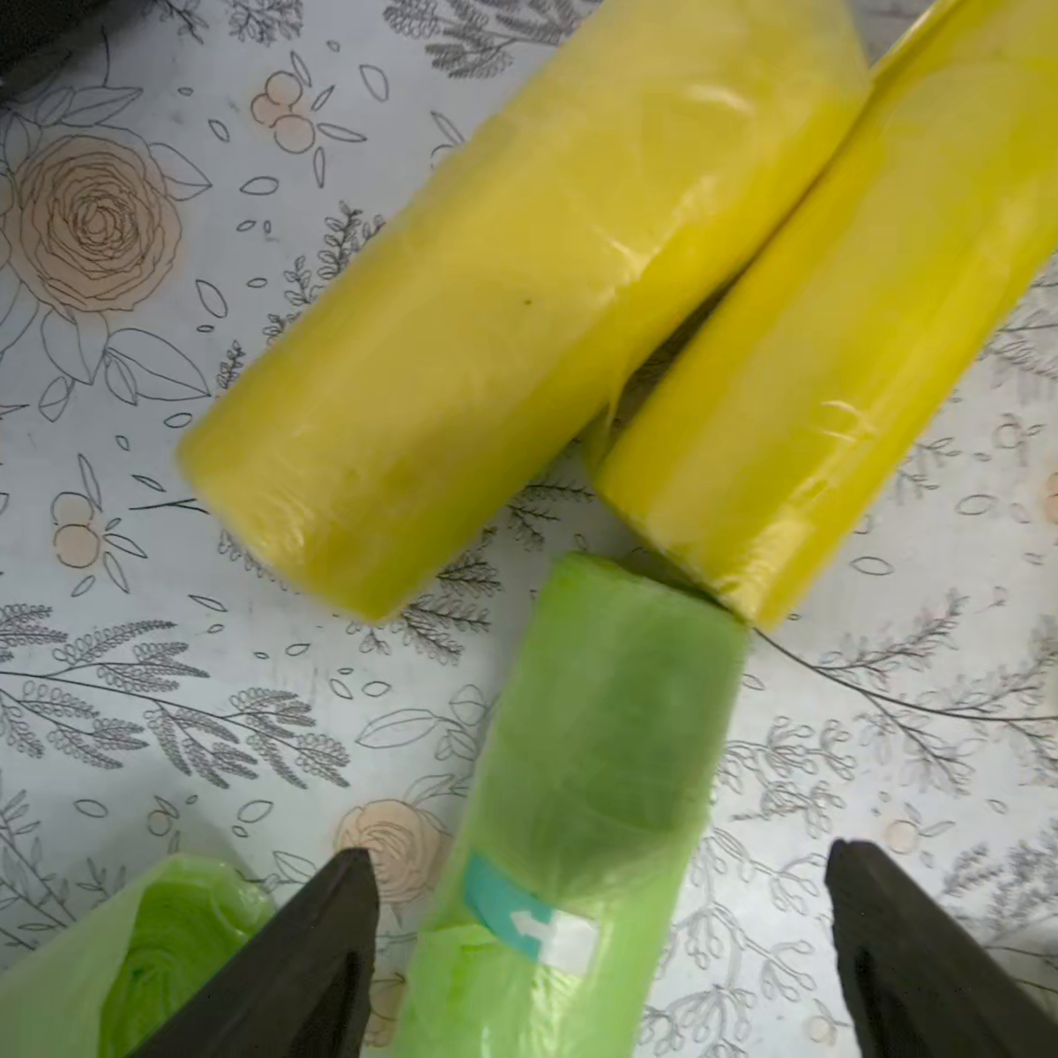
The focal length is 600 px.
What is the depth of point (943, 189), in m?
0.110
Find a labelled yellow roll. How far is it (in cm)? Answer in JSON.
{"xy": [1018, 93], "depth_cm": 10.8}
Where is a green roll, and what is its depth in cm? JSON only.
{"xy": [536, 957], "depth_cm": 10.8}
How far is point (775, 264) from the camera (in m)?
0.117
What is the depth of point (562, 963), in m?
0.108
